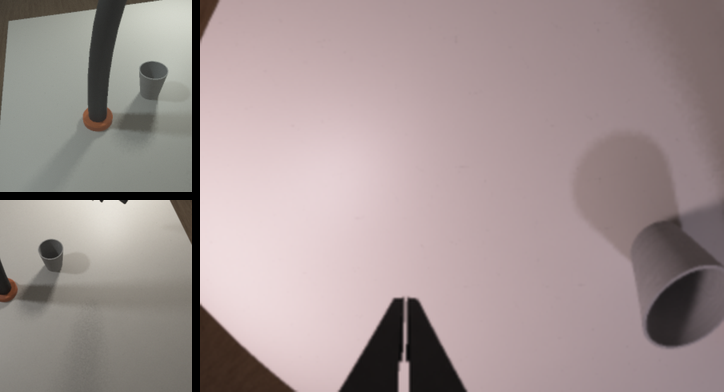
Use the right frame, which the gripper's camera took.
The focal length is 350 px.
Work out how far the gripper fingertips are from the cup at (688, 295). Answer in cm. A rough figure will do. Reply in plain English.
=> Distance from the claw tips to the cup at (688, 295) is estimated at 29 centimeters.
